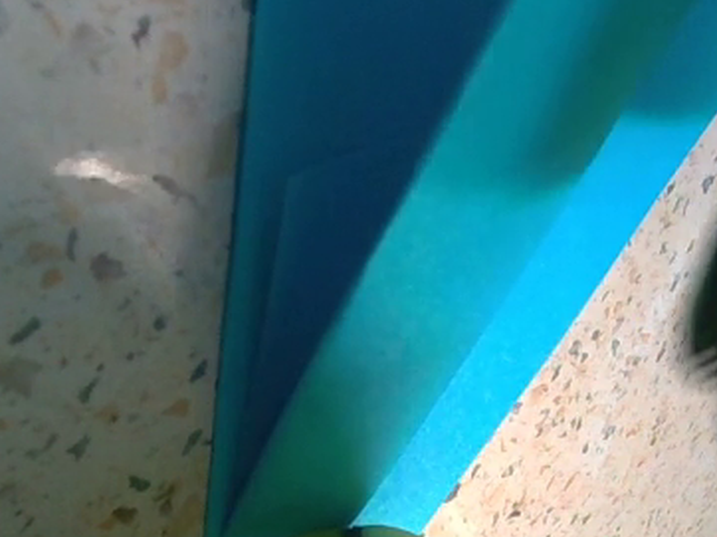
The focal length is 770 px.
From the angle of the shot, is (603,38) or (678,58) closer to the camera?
(603,38)

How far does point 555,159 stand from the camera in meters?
0.075

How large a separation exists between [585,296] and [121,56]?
83 mm

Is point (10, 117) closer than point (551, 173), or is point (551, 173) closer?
point (10, 117)

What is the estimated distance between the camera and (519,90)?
64mm

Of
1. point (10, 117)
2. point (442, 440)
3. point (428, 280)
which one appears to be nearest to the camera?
point (10, 117)

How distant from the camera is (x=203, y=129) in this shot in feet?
0.193

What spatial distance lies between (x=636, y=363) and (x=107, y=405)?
10.8 cm

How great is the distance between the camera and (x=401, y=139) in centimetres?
6.3

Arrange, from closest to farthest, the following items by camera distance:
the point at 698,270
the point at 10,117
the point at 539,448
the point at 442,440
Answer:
the point at 10,117 → the point at 442,440 → the point at 539,448 → the point at 698,270

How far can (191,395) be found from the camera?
0.222 feet

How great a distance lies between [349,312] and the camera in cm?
6.8

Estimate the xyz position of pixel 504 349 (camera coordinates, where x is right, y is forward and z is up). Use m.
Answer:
(0.019, 0.103, -0.011)

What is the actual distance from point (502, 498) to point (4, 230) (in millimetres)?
94

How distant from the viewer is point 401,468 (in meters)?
0.096

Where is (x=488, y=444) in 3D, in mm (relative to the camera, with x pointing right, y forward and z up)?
(19, 113, -26)

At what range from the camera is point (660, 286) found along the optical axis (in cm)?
13.7

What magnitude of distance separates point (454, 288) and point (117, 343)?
33 mm

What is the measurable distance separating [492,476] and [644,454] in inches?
2.58

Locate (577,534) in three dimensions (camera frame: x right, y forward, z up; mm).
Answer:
(44, 155, -53)

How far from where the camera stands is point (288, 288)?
67mm

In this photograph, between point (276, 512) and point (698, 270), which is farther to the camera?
point (698, 270)
